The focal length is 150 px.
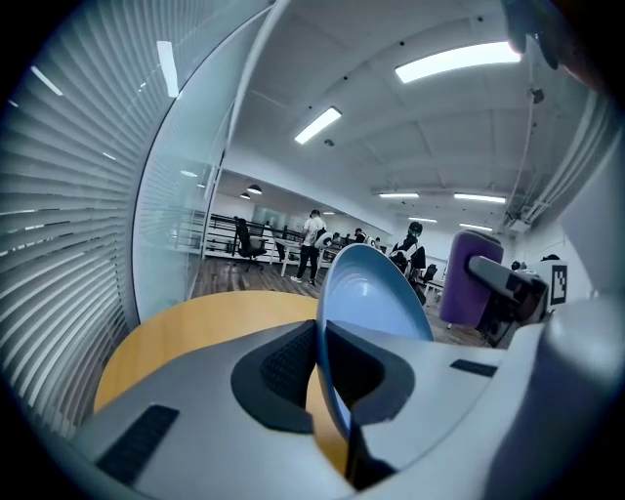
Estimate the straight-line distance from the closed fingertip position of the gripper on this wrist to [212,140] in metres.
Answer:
1.66

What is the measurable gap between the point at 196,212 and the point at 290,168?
2998 mm

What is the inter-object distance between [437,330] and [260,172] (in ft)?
16.35

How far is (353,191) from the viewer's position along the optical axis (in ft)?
16.47

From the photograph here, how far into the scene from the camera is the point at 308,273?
3795mm

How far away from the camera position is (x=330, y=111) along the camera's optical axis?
1583mm

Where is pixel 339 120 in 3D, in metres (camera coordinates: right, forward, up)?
(0.554, 2.573, 2.768)

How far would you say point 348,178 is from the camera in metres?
4.76

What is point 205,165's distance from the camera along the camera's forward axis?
3.686 ft

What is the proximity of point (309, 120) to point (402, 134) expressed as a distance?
2063 mm

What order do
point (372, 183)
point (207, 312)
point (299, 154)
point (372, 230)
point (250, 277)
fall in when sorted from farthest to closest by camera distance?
point (372, 230) > point (372, 183) > point (299, 154) > point (250, 277) > point (207, 312)

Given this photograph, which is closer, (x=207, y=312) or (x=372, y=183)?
(x=207, y=312)

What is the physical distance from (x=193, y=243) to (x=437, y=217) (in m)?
7.93

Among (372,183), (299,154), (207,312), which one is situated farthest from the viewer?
(372,183)

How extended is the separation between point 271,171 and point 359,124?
233.0cm

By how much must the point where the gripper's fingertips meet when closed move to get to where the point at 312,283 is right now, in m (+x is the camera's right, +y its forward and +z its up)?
(-0.022, 3.028, -0.707)

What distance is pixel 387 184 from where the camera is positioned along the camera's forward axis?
4.73 meters

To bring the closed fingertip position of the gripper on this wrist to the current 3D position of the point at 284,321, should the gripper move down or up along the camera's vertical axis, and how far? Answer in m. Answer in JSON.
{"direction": "down", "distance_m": 0.246}

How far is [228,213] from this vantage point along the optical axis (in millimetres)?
6374

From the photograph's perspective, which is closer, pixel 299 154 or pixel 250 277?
pixel 250 277

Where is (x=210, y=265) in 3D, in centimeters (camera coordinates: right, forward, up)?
(-209.3, 263.5, -33.6)

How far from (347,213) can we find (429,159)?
3009 millimetres

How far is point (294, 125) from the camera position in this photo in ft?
9.53

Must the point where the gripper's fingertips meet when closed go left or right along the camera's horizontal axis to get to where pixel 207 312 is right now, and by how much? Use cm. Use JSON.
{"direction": "left", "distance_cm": 40.4}

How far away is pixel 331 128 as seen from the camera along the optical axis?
2877 mm

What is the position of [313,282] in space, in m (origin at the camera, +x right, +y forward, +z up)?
(0.007, 3.150, -0.741)

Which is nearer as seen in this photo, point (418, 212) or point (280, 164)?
point (280, 164)
